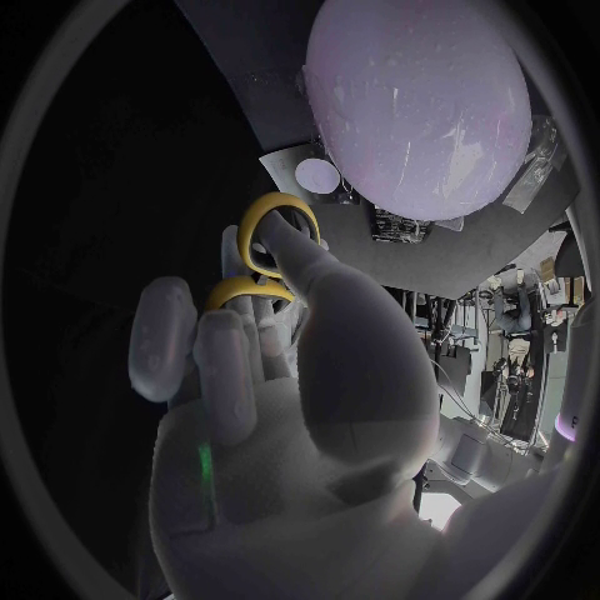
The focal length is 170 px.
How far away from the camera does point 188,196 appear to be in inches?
16.06

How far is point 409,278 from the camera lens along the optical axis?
1.628 ft

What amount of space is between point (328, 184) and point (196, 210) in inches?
15.85

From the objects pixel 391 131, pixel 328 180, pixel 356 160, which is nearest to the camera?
pixel 391 131

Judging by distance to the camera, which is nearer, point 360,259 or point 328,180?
point 328,180

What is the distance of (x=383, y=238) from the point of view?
38.4 cm

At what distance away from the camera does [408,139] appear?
0.060 metres

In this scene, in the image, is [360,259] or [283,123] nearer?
[283,123]

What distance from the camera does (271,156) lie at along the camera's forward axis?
254 mm

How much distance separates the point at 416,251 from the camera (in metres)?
0.375

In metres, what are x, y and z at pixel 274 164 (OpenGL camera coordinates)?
(-0.038, 0.196, -0.269)

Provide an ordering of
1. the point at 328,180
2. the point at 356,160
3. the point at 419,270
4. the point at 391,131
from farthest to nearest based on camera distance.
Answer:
the point at 419,270, the point at 328,180, the point at 356,160, the point at 391,131

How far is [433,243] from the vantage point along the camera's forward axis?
0.324 m

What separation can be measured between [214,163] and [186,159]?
0.328 feet

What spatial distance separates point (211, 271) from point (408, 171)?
593 mm

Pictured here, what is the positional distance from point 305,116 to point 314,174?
9.4 cm

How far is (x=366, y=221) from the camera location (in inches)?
14.17

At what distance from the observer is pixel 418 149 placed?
0.060 m

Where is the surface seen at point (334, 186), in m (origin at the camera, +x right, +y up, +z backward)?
(0.076, 0.174, -0.295)

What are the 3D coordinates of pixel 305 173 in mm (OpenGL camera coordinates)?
(19, 184, -276)

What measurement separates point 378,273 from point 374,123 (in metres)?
0.528

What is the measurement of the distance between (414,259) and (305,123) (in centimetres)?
40.0

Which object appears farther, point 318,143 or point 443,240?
point 443,240
